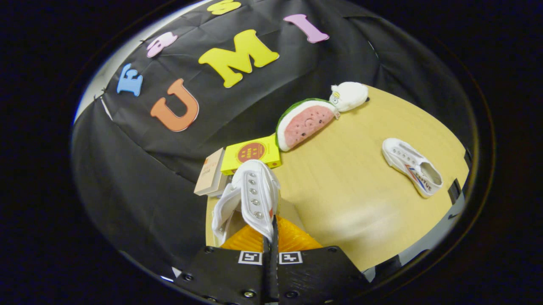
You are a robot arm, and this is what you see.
measured depth of the watermelon plush at <303, 123> (mm): 510
3D distance between the yellow box at <253, 154> and the watermelon plush at <303, 123> (mm): 253
estimated depth of the point at <367, 151> (mm): 378
dist the white plush at <350, 95> to the tan book-like box at <209, 172> (mm): 752
